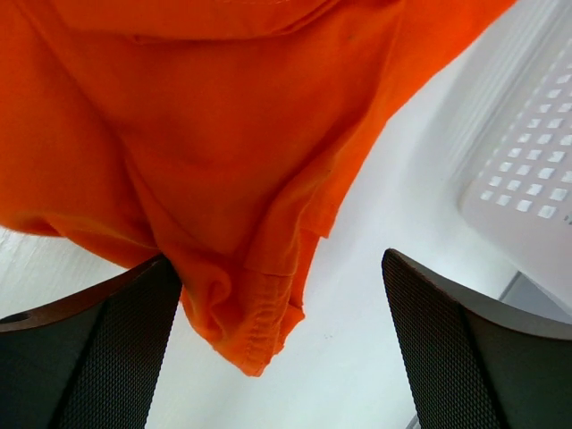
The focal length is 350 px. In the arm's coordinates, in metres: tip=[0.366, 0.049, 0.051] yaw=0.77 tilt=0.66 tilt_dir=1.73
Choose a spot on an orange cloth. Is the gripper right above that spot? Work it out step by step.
Orange cloth: pixel (199, 131)
Spot straight below the gripper: (274, 249)
Error right in the image ≈ -0.028 m
Error up in the image ≈ 0.052 m
Image right, in the arm's axes = (cos(yaw), sin(yaw)) = (cos(0.77), sin(0.77)) = (0.718, 0.696)
Image up, in the arm's axes = (-sin(yaw), cos(yaw)) = (-0.696, 0.718)
Move = error right * image right + error up * image up = -0.028 * (0.718, 0.696) + 0.052 * (-0.696, 0.718) = (-0.056, 0.018) m
New position = tip + move = (0.366, 0.049) + (-0.056, 0.018) = (0.310, 0.067) m
Length of the move = sqrt((-0.056)^2 + 0.018^2) = 0.059 m
Lined up (within 0.02 m)? 0.059 >= 0.02, so no
